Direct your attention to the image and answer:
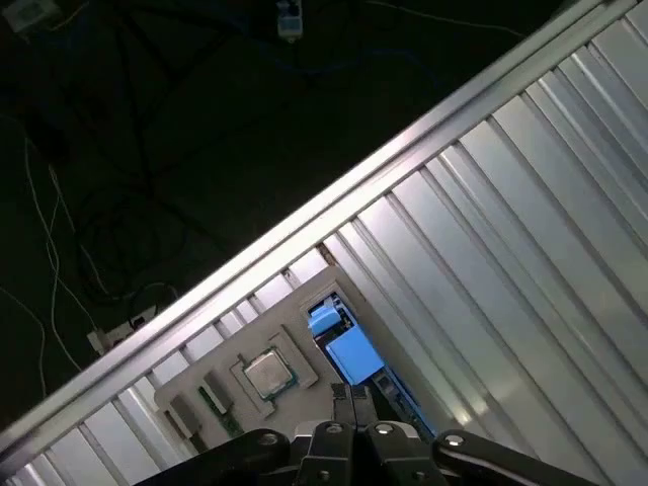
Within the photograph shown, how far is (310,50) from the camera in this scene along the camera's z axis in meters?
1.221

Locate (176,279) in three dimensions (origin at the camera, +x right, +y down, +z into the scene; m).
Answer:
(-0.445, 0.096, 1.207)

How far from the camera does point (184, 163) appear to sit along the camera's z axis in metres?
1.212

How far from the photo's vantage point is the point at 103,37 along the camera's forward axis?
3.990 ft

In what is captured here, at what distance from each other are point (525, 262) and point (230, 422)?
0.304m

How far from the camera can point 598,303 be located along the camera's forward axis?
369mm

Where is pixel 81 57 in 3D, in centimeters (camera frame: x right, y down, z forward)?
(-74.5, -58.7, 121.7)

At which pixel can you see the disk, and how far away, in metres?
(354,354), 0.212 metres

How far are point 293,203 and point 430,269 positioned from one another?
0.876m

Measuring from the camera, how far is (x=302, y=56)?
1220mm

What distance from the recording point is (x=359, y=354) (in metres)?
0.212

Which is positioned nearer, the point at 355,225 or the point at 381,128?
the point at 355,225

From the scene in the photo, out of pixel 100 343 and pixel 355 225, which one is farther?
pixel 100 343

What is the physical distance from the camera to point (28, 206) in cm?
121.9

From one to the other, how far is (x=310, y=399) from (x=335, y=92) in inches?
41.62

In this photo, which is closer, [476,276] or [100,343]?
[476,276]

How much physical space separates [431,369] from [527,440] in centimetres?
11.0

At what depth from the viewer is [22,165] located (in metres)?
1.220
